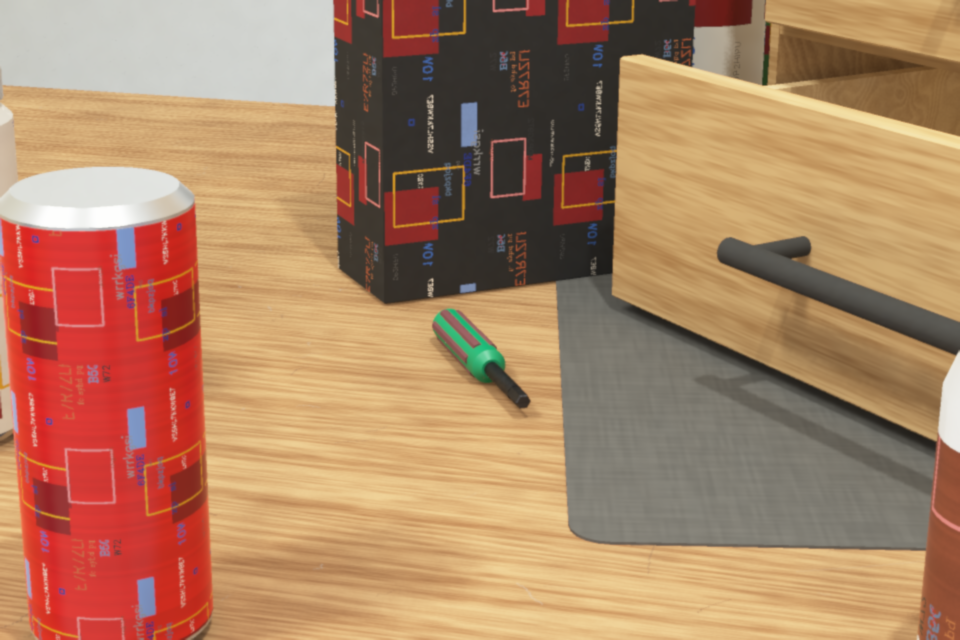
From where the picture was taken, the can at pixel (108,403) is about 46.7 centimetres away.
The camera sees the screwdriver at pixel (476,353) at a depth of 70.7 centimetres.
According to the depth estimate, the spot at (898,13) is 72.8 centimetres from the camera.
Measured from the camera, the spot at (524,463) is 63.5 centimetres away.
